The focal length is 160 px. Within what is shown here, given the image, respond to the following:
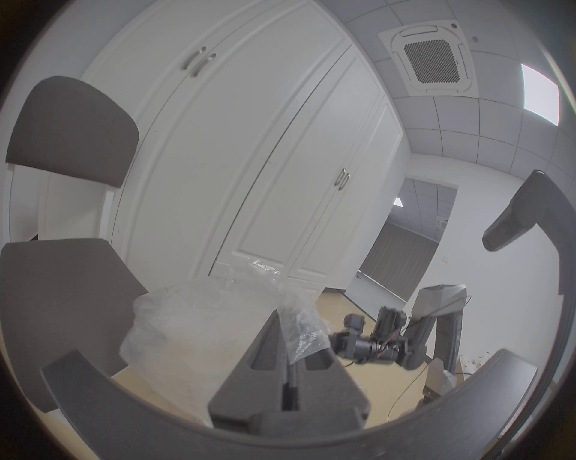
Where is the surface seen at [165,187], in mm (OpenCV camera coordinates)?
(-390, -139, 407)

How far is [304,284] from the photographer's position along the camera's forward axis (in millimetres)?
934

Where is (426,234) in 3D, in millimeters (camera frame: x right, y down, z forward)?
(5408, 166, 4794)

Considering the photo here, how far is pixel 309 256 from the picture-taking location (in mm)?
866

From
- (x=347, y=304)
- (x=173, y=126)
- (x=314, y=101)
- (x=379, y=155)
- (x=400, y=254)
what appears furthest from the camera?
(x=400, y=254)

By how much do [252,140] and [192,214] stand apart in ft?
1.08

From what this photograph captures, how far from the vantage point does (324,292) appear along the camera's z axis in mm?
2180

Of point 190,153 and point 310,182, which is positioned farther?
point 310,182

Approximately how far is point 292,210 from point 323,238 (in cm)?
29.1

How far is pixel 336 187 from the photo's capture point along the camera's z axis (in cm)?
77.7

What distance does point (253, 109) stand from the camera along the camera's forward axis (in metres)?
0.45

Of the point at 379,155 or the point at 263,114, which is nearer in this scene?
the point at 263,114

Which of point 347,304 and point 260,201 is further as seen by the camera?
point 347,304

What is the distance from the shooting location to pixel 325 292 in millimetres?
2191

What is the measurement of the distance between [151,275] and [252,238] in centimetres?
44.0

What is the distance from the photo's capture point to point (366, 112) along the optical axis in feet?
2.25

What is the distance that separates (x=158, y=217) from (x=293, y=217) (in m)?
0.54

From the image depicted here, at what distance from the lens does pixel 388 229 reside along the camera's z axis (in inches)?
235.14

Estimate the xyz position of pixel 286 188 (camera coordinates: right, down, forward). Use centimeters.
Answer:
(-0.5, -17.6, 63.6)

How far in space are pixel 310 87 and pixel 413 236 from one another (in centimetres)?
696.5

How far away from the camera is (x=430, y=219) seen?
12.327 feet

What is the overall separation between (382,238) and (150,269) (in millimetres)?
7266

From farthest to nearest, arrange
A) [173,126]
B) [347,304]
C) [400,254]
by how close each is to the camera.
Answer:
1. [400,254]
2. [347,304]
3. [173,126]
